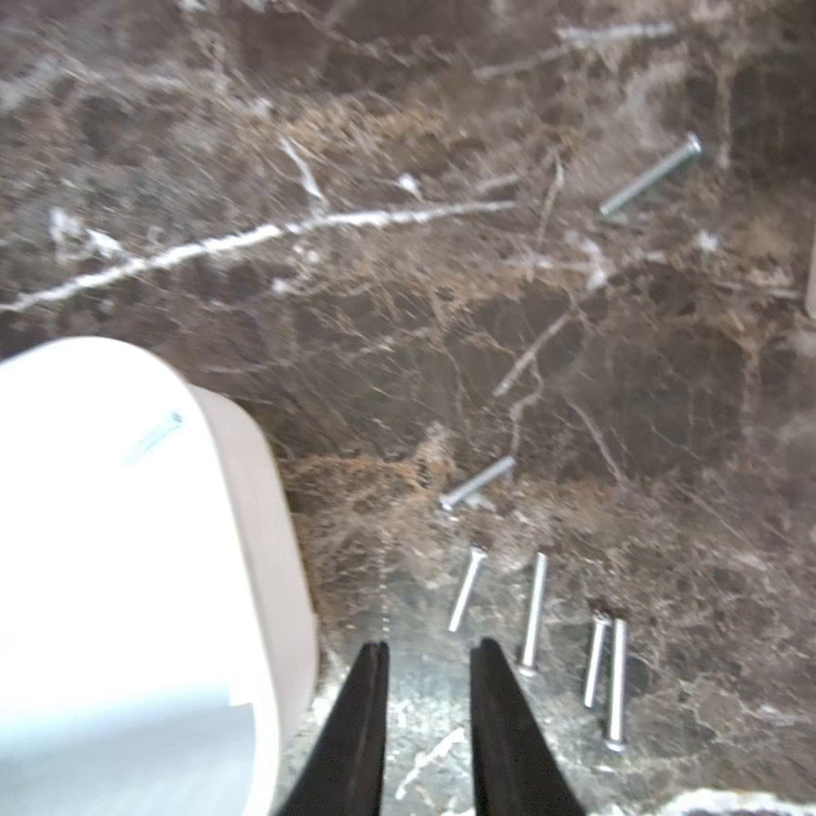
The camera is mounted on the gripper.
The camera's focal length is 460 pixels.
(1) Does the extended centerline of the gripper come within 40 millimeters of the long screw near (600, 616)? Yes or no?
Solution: No.
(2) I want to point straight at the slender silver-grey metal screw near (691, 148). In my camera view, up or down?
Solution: up
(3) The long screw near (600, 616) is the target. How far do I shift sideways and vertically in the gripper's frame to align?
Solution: 68 millimeters right, 58 millimeters down.
